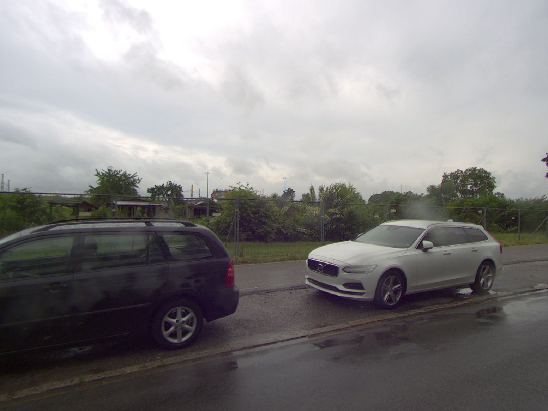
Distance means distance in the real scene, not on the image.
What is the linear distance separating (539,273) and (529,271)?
0.80ft

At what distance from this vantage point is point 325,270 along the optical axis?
20.1ft

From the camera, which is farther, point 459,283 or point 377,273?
point 459,283

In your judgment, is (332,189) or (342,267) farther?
(332,189)

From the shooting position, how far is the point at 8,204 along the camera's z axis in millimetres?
16714

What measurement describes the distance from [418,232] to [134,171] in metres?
69.6

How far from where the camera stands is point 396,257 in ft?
20.2

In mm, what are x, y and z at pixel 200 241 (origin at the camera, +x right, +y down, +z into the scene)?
(-956, 445, 4538)

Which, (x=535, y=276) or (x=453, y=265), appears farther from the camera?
(x=535, y=276)

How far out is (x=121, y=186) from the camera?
6657cm

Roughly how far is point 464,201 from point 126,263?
3363cm

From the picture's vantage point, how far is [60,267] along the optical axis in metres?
4.37

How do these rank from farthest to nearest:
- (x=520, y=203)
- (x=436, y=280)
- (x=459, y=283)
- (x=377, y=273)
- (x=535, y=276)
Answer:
(x=520, y=203) > (x=535, y=276) > (x=459, y=283) > (x=436, y=280) > (x=377, y=273)

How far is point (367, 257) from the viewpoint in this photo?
19.5 ft

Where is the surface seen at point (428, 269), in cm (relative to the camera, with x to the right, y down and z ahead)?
(292, 117, 655)

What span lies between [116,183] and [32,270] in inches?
2705

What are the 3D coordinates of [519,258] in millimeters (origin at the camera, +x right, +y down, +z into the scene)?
(8458, 1752, 11891)

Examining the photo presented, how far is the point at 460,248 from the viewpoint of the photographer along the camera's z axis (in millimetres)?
7078

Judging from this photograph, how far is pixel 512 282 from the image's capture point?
7.98 meters

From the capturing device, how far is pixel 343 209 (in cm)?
2084

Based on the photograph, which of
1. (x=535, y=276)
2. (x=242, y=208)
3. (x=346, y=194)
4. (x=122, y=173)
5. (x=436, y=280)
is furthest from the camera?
(x=122, y=173)

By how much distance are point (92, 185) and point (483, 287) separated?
69.9 m

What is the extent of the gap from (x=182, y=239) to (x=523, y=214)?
1457 inches
